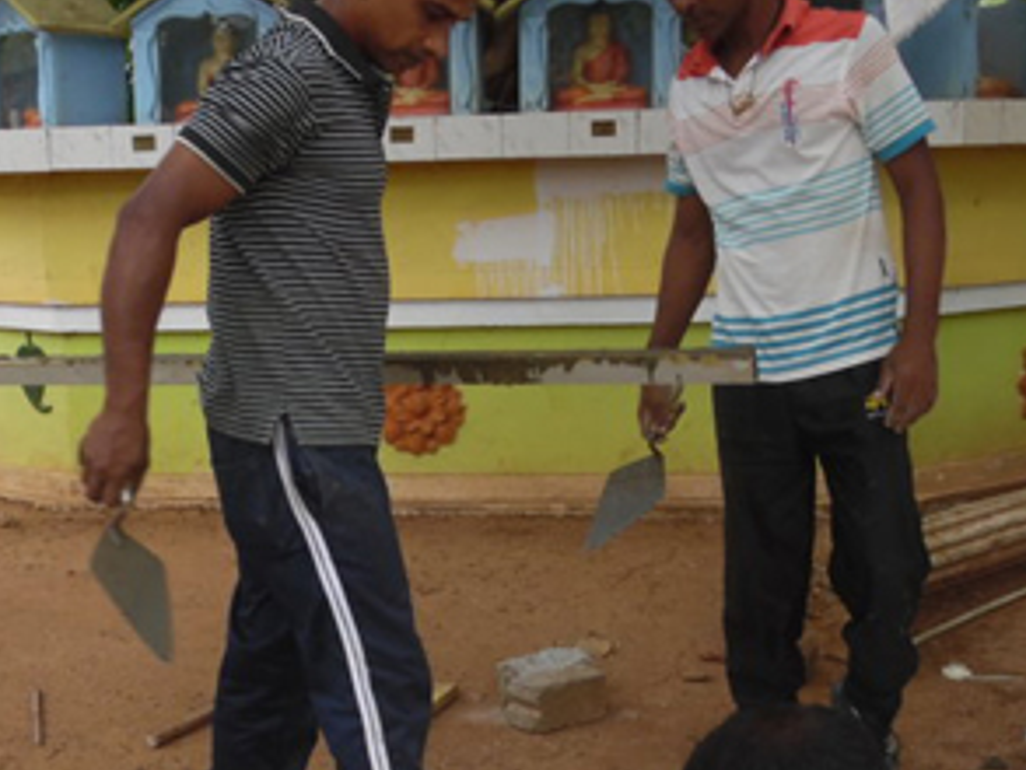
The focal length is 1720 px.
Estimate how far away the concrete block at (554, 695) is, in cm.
449.2
